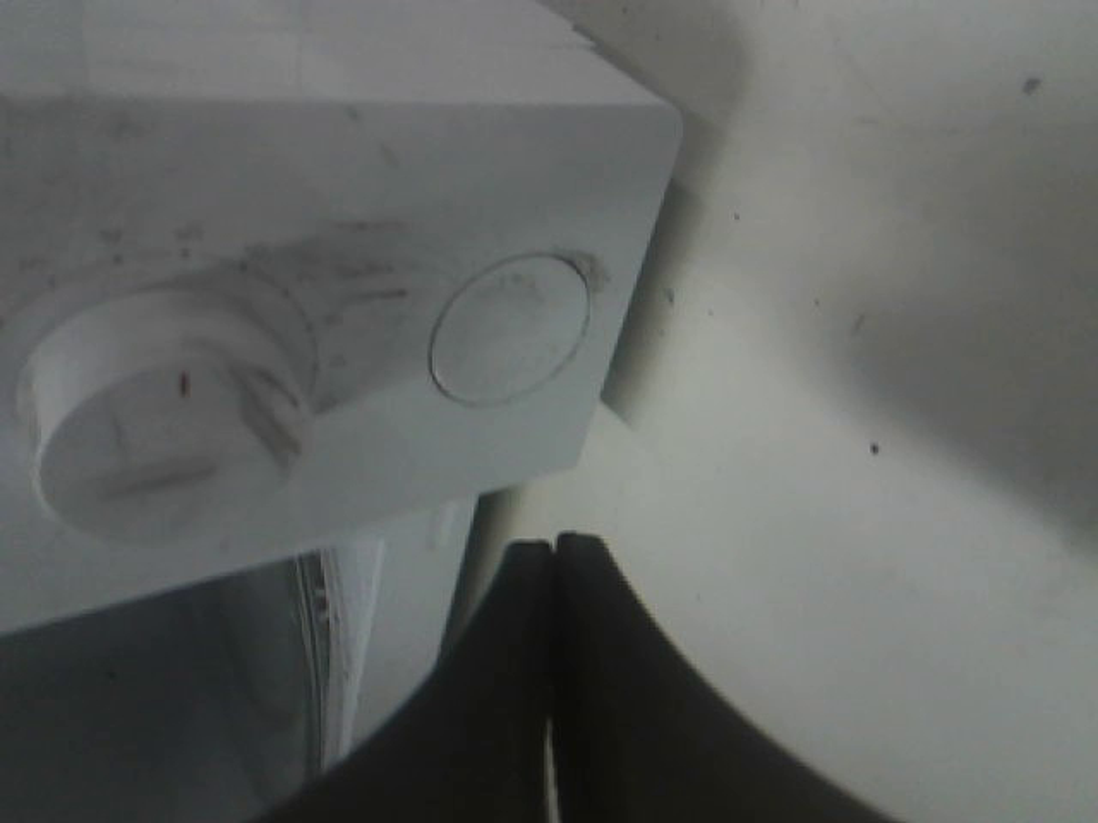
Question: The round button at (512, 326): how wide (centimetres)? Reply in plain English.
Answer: It's about 3.4 centimeters across.

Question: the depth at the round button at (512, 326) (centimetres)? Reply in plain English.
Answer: The round button at (512, 326) sits about 16.3 centimeters away.

